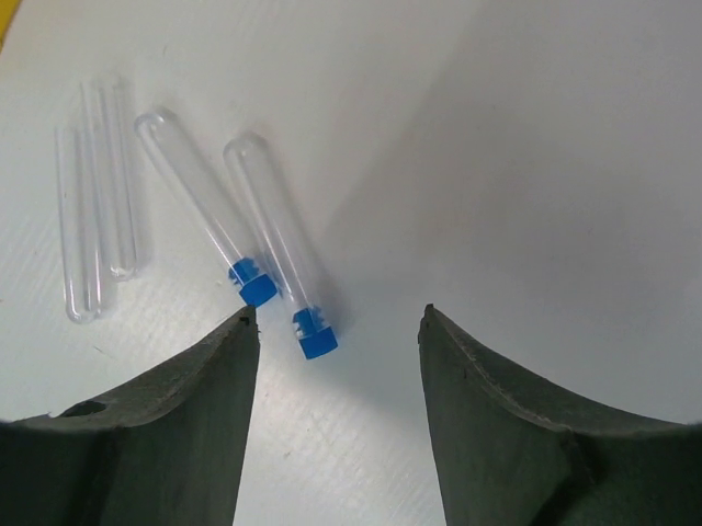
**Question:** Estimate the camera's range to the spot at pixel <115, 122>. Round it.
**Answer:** Estimated at 7in.

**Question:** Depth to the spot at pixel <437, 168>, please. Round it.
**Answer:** I'd estimate 7in.

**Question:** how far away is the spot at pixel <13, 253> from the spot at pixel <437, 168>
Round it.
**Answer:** It's about 7in.

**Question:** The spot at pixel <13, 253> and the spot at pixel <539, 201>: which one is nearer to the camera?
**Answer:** The spot at pixel <539, 201> is closer to the camera.

